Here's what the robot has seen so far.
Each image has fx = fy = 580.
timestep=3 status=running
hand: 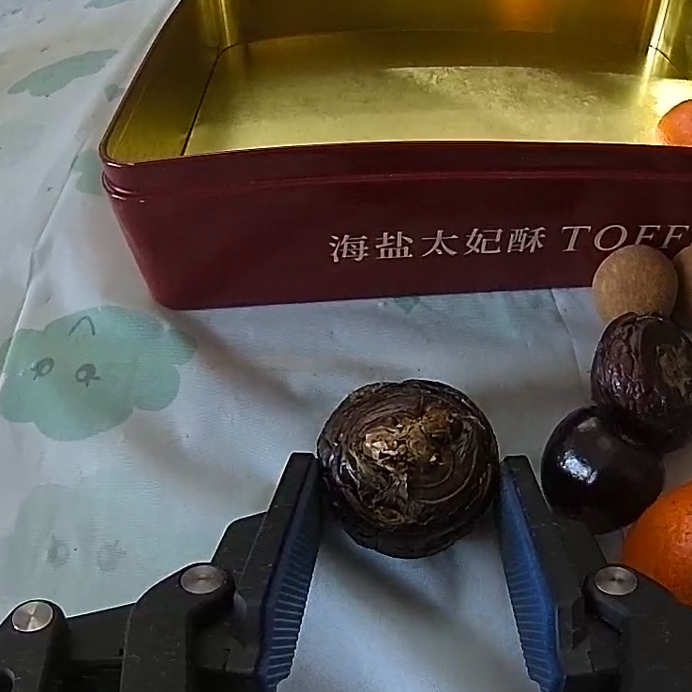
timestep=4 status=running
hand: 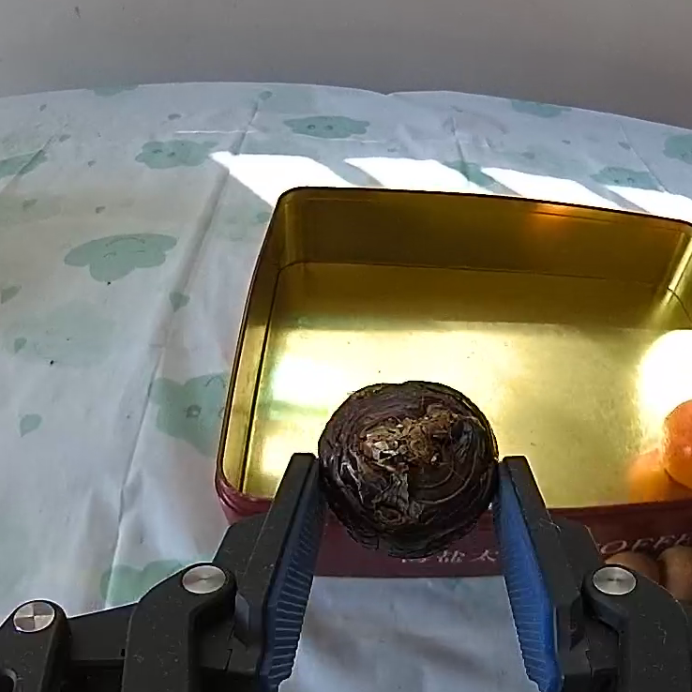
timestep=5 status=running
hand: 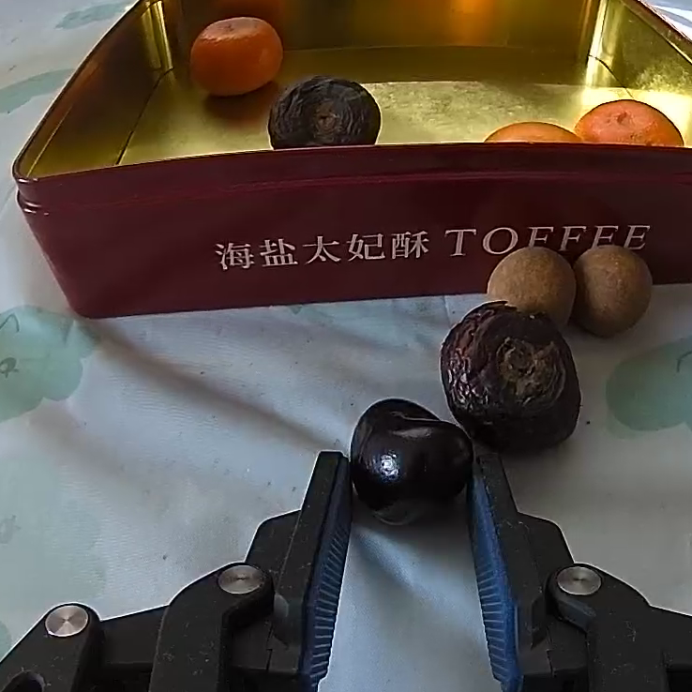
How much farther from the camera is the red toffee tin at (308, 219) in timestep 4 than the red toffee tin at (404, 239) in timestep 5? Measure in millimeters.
142
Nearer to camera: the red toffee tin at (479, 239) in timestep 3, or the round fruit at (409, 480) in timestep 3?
round fruit
